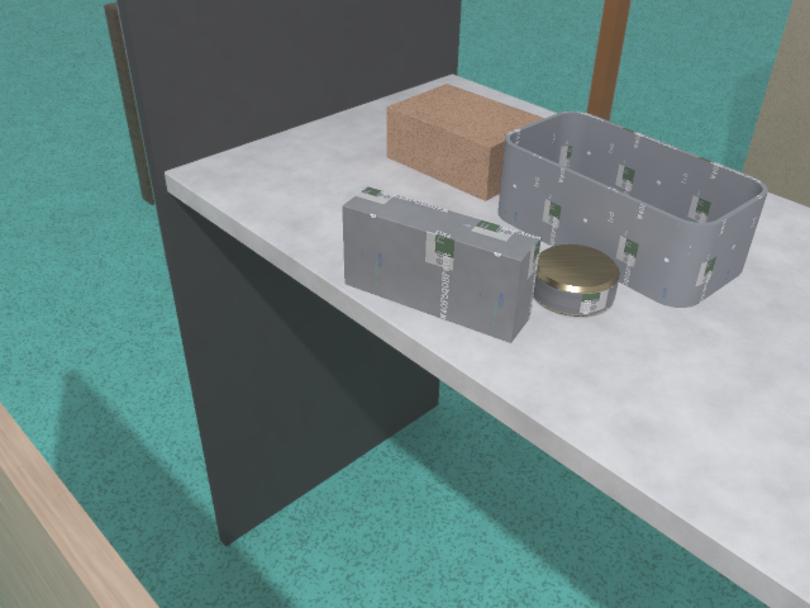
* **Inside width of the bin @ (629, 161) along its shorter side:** 12.7 cm
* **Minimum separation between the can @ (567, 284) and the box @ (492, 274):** 2.2 cm
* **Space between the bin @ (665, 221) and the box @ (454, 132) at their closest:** 2.0 cm
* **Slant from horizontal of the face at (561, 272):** 0°
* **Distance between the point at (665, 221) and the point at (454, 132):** 29.8 cm
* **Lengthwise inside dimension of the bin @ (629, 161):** 25.3 cm
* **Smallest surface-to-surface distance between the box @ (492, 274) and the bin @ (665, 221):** 11.8 cm
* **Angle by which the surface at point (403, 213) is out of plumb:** 90°
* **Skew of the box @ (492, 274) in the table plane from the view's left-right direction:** 30°
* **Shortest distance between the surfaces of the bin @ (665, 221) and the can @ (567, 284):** 1.1 cm
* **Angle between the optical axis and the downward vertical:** 54°
